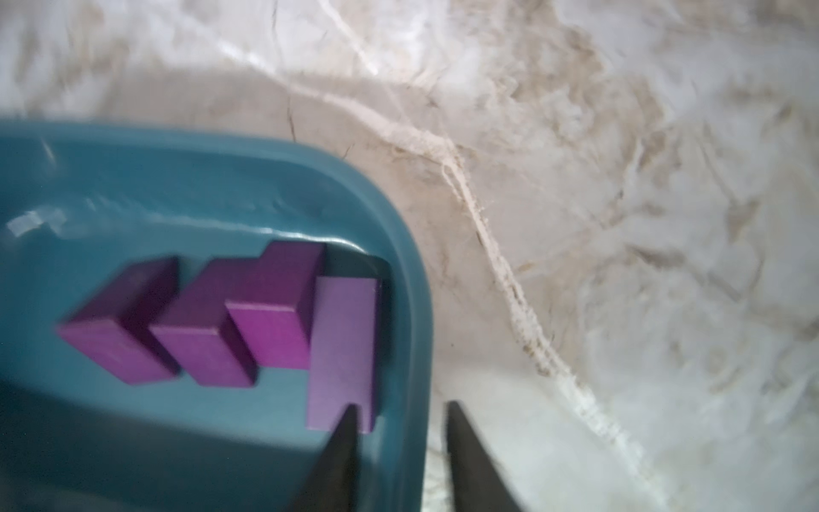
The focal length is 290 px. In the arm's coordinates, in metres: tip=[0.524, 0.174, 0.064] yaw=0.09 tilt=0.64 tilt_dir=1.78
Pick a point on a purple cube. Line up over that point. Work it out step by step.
Purple cube: pixel (106, 331)
Going straight down, the gripper lands at: (405, 418)
Error right in the image: about -0.121 m
Error up in the image: about 0.024 m
Image right, in the arm's axes = (cos(yaw), sin(yaw)) = (cos(0.09), sin(0.09)) = (0.996, 0.090)
Image up, in the arm's axes = (-sin(yaw), cos(yaw)) = (-0.090, 0.996)
Move = error right * image right + error up * image up = -0.121 * (0.996, 0.090) + 0.024 * (-0.090, 0.996) = (-0.123, 0.013) m
Goal = tip + move = (0.524, 0.174) + (-0.123, 0.013) = (0.401, 0.187) m
Distance to move = sqrt((-0.123)^2 + 0.013^2) = 0.124 m
Lined up before moving (within 0.02 m)? 0.124 >= 0.02, so no
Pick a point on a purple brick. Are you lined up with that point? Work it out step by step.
Purple brick: pixel (271, 303)
Going straight down, the gripper lands at: (405, 418)
Error right in the image: about -0.052 m
Error up in the image: about 0.035 m
Image right, in the arm's axes = (cos(yaw), sin(yaw)) = (cos(0.09), sin(0.09)) = (0.996, 0.090)
Image up, in the arm's axes = (-sin(yaw), cos(yaw)) = (-0.090, 0.996)
Move = error right * image right + error up * image up = -0.052 * (0.996, 0.090) + 0.035 * (-0.090, 0.996) = (-0.055, 0.030) m
Goal = tip + move = (0.524, 0.174) + (-0.055, 0.030) = (0.469, 0.204) m
Distance to move = sqrt((-0.055)^2 + 0.030^2) = 0.063 m
Lined up (within 0.02 m)? 0.063 >= 0.02, so no
